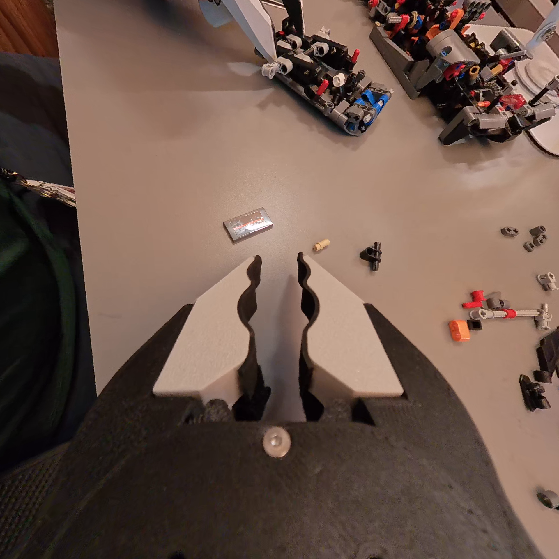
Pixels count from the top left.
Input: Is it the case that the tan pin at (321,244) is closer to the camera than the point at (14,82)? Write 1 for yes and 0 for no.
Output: 1
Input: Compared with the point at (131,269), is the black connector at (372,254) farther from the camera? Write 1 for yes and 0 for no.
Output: 1
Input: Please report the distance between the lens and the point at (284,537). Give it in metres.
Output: 0.038 metres
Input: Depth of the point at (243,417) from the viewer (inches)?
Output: 5.2 inches
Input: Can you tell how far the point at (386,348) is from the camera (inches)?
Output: 3.0 inches
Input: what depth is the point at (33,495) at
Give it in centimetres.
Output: 14.3 centimetres
